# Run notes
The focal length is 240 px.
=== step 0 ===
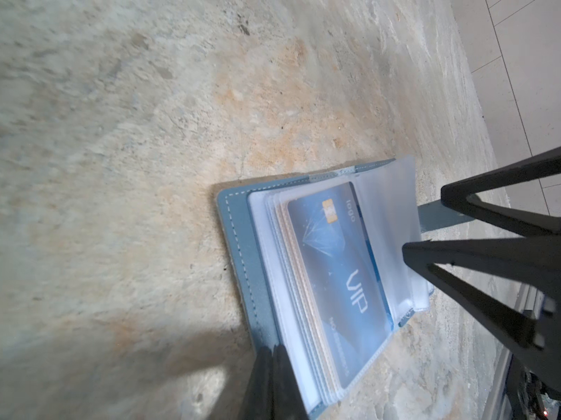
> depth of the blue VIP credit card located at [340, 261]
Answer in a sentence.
The blue VIP credit card located at [340, 261] sits 12.1 cm from the camera.
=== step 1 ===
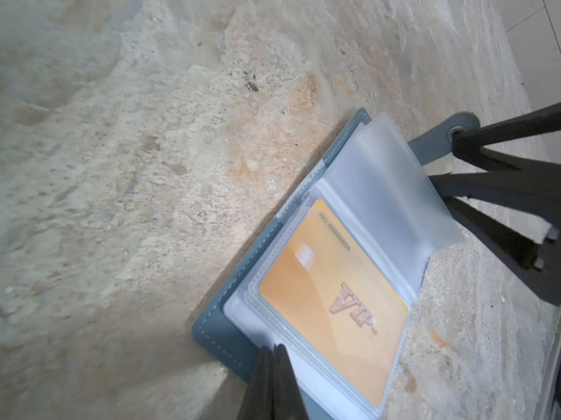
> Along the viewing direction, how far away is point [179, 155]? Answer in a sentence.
In camera coordinates, point [179, 155] has a depth of 9.8 cm.
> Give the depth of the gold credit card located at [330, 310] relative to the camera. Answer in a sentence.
The camera is separated from the gold credit card located at [330, 310] by 11.0 cm.
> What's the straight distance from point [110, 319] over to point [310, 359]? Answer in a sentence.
A string stretched from point [110, 319] to point [310, 359] would measure 7.9 cm.
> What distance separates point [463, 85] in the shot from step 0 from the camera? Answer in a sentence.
The image puts point [463, 85] in the shot from step 0 at a depth of 45.6 cm.
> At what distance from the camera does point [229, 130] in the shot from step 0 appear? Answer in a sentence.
The z-distance from the camera to point [229, 130] in the shot from step 0 is 11.3 cm.
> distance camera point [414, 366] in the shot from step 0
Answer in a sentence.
The z-distance from the camera to point [414, 366] in the shot from step 0 is 16.9 cm.
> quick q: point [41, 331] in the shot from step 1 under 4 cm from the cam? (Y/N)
N
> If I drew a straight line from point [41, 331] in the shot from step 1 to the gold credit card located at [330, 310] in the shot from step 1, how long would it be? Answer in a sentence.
The segment joining point [41, 331] in the shot from step 1 and the gold credit card located at [330, 310] in the shot from step 1 has a length of 10.5 cm.
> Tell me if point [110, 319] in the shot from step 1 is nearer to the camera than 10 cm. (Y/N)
Y
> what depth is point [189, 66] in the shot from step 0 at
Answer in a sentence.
Point [189, 66] in the shot from step 0 has a depth from the camera of 10.8 cm.
